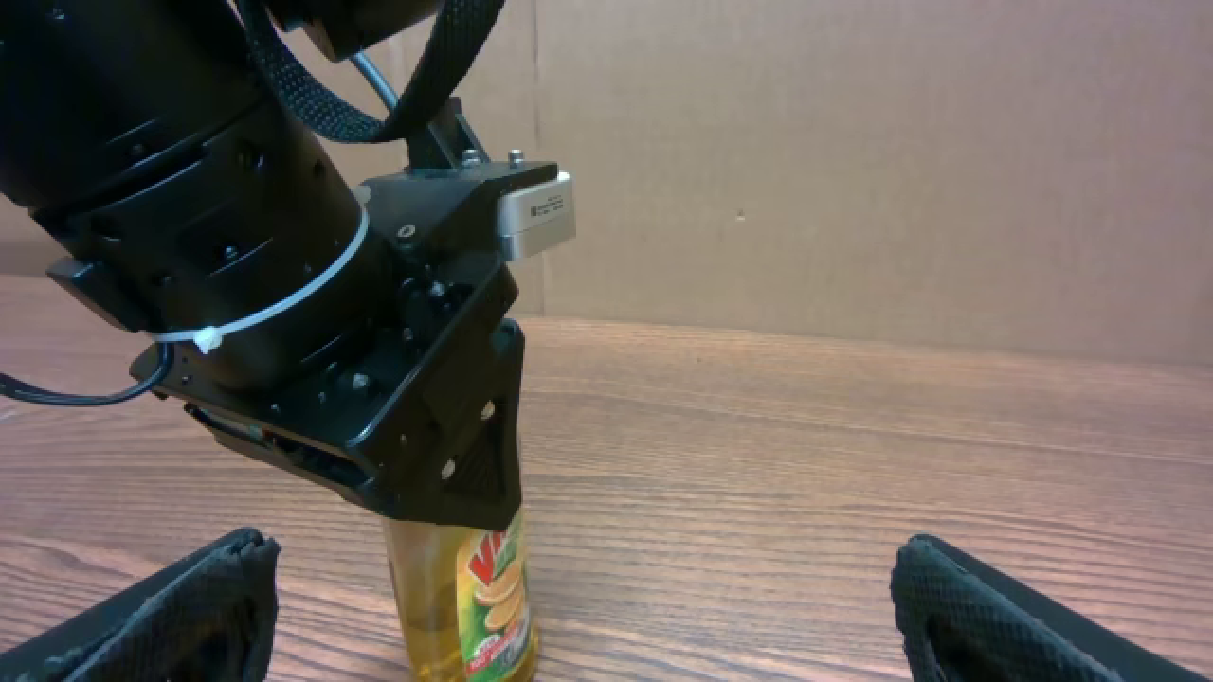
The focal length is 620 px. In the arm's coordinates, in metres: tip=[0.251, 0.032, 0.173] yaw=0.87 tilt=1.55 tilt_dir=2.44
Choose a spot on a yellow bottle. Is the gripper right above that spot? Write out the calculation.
Yellow bottle: pixel (469, 628)
Where the gripper would land: below the picture
Error right in the picture ≈ -0.049 m
Error up in the picture ≈ 0.089 m
Picture right, in the arm's axes = (cos(yaw), sin(yaw)) = (cos(0.87), sin(0.87)) = (0.645, 0.764)
Picture up, in the arm's axes = (-sin(yaw), cos(yaw)) = (-0.764, 0.645)
Move = error right × picture right + error up × picture up = -0.049 × (0.645, 0.764) + 0.089 × (-0.764, 0.645) = (-0.100, 0.020) m
Goal = tip + move = (0.251, 0.032) + (-0.100, 0.020) = (0.151, 0.052) m
Length of the move = √((-0.100)² + 0.020²) = 0.102 m
Lined up (within 0.02 m)? 0.102 ≥ 0.02, so no
